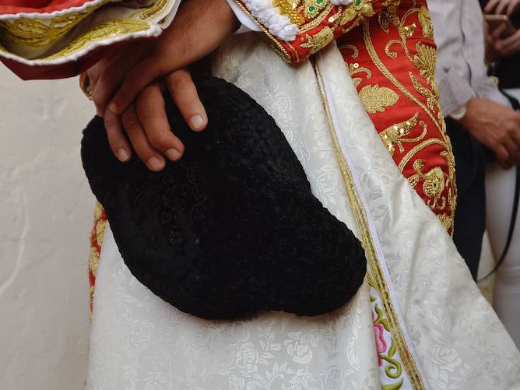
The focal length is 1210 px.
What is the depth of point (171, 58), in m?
1.187
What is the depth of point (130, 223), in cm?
122.0
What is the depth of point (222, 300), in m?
1.149
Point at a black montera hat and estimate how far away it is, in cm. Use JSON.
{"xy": [226, 217], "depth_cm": 114.8}
